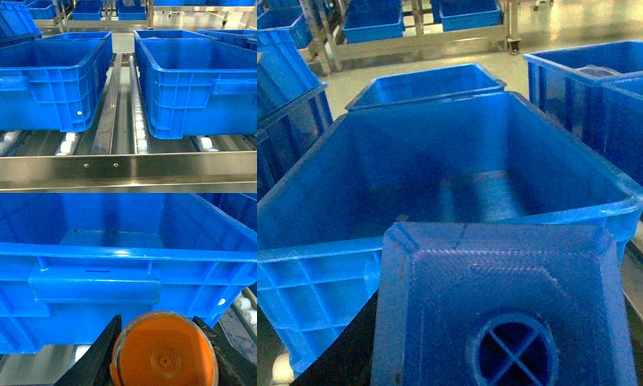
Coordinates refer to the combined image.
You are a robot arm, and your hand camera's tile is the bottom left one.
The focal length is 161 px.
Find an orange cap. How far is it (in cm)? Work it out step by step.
Pixel: (164, 354)
Edges: (113, 348), (212, 348)
Apparent size = 212 - 113 = 99 px
Physical size ≈ 4.1 cm
Distance = focal length · physical size / apparent size = 161 · 4.1 / 99 = 6.7 cm
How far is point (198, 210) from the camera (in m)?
0.268
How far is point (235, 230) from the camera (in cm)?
18.2
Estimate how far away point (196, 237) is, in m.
0.277
